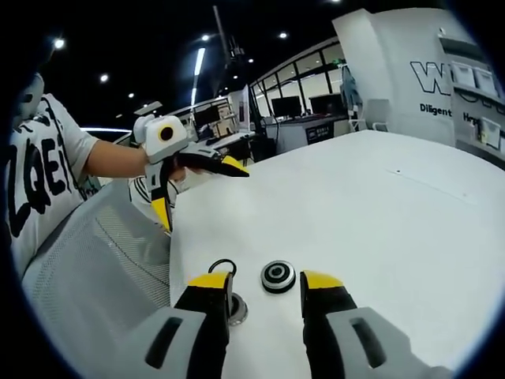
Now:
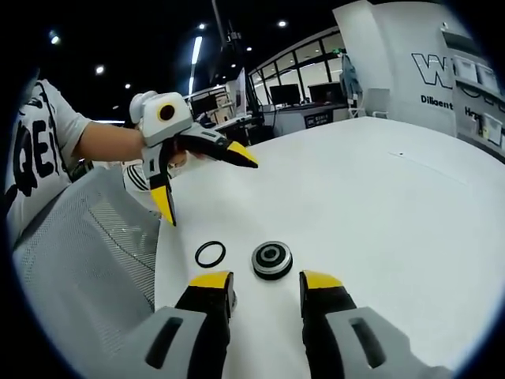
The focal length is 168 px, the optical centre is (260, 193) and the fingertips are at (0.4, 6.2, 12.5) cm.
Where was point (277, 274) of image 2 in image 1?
[282, 288]
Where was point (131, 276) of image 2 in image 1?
[145, 290]
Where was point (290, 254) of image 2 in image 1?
[294, 272]
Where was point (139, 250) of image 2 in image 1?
[145, 261]
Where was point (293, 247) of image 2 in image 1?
[297, 261]
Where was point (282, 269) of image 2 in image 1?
[287, 284]
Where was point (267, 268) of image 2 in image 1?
[274, 283]
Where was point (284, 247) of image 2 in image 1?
[288, 266]
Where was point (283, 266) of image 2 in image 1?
[288, 282]
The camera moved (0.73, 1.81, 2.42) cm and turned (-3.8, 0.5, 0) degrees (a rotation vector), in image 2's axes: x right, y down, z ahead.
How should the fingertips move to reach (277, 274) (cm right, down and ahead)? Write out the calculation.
Same point in image 1: (282, 288)
Lens distortion: too large to triangulate
Depth by eye: about 15.2 cm
Right of the camera: about 1.7 cm
Down from the camera: about 7.9 cm
From the fingertips = (right, down, depth) - fingertips = (1.7, 7.9, 15.2) - (0.4, 6.2, 12.5) = (1.3, 1.7, 2.7) cm
Between the fingers? no
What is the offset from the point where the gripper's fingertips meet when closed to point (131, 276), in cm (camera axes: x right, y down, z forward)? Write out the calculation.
Same point in image 1: (145, 290)
Lens distortion: too large to triangulate
Depth by eye: about 17.0 cm
Right of the camera: about -19.2 cm
Down from the camera: about 12.3 cm
From the fingertips = (right, down, depth) - fingertips = (-19.2, 12.3, 17.0) - (0.4, 6.2, 12.5) = (-19.6, 6.1, 4.5) cm
Between the fingers? no
